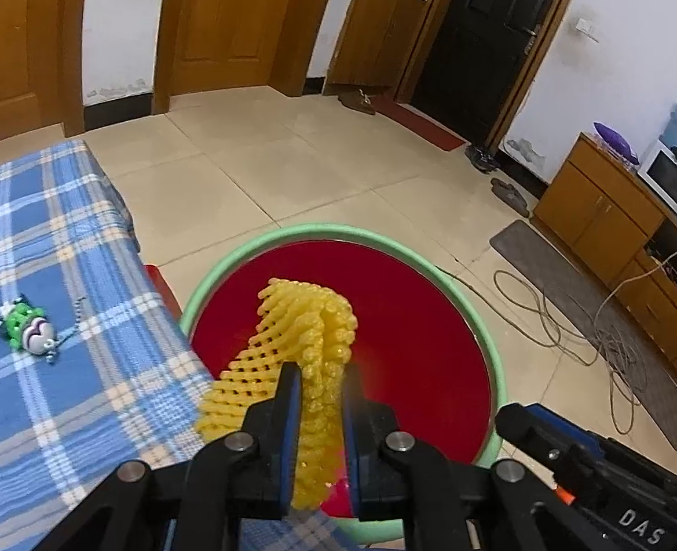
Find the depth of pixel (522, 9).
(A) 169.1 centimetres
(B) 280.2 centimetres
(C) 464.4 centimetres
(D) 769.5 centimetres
(A)
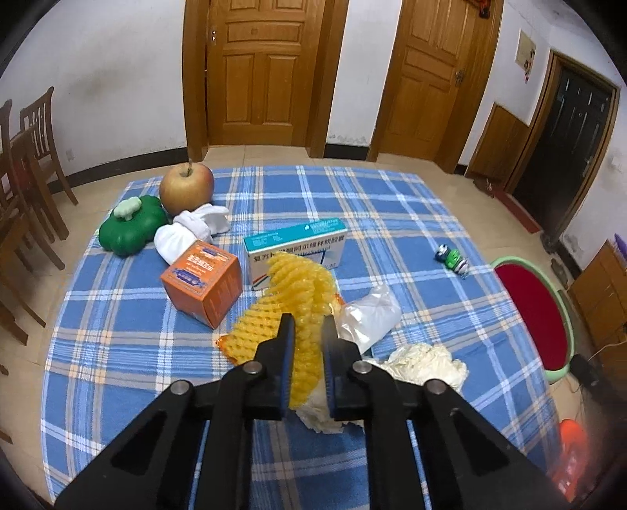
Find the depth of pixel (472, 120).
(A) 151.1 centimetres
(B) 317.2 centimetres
(A)
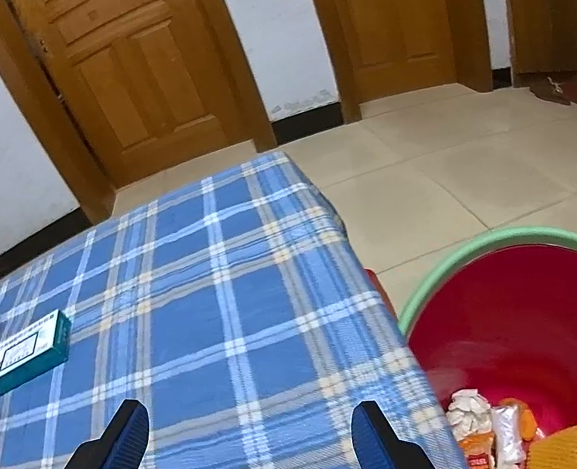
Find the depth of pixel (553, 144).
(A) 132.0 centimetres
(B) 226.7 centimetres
(A)
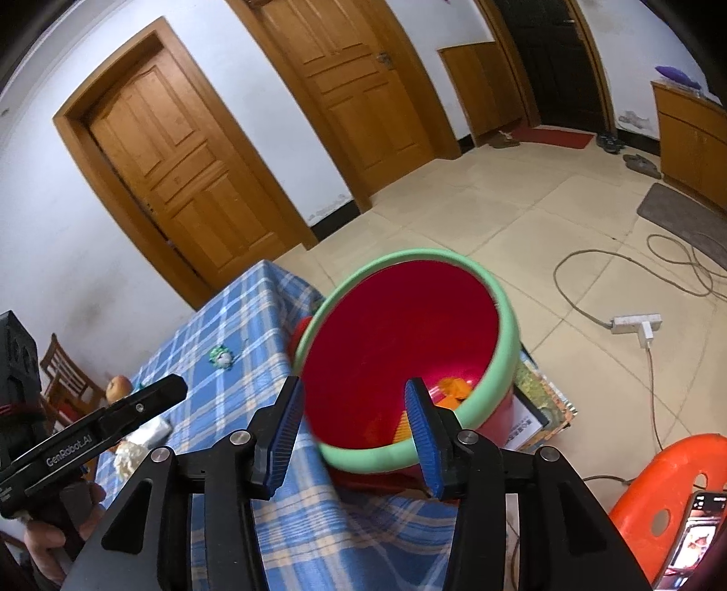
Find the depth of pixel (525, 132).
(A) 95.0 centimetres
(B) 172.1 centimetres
(B)
